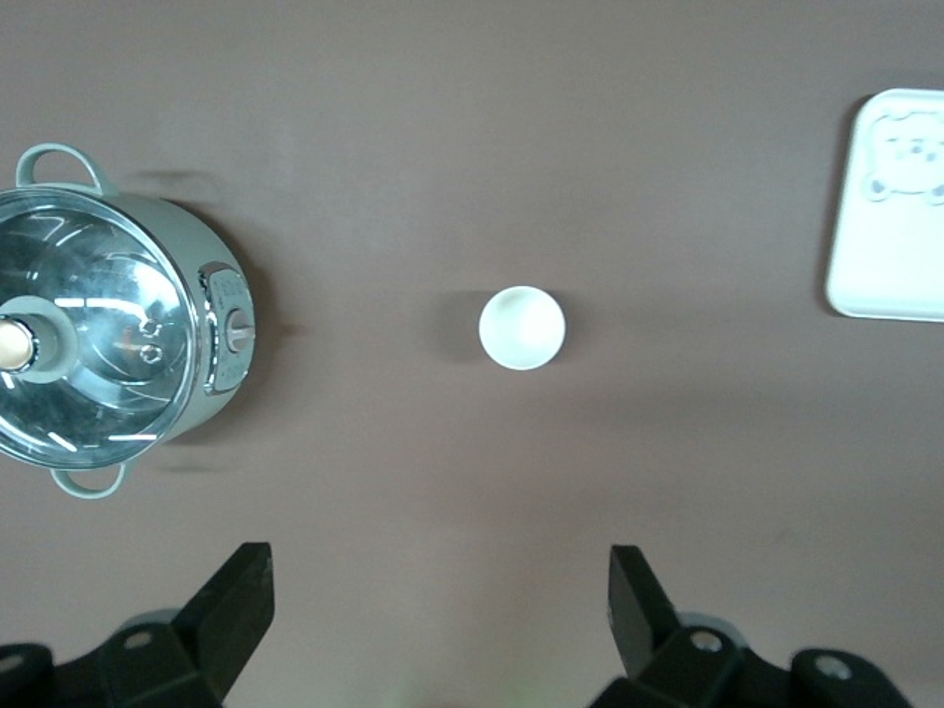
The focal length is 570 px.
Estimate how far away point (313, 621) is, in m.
0.677
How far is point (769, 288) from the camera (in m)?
0.593
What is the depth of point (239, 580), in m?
0.129
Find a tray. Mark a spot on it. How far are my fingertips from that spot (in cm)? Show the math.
Where the fingertips would meet: pixel (440, 576), depth ≈ 16.4 cm
Tray: pixel (893, 238), depth ≈ 57.7 cm
Forward = object depth - fingertip depth = 57.7 - 16.4 = 41.3 cm
Right of the fingertips ≈ 43.5 cm
Down from the fingertips ≈ -18.7 cm
Straight-line distance = √(forward² + right² + down²) = √(41.3² + 43.5² + (-18.7)²) = 62.8 cm
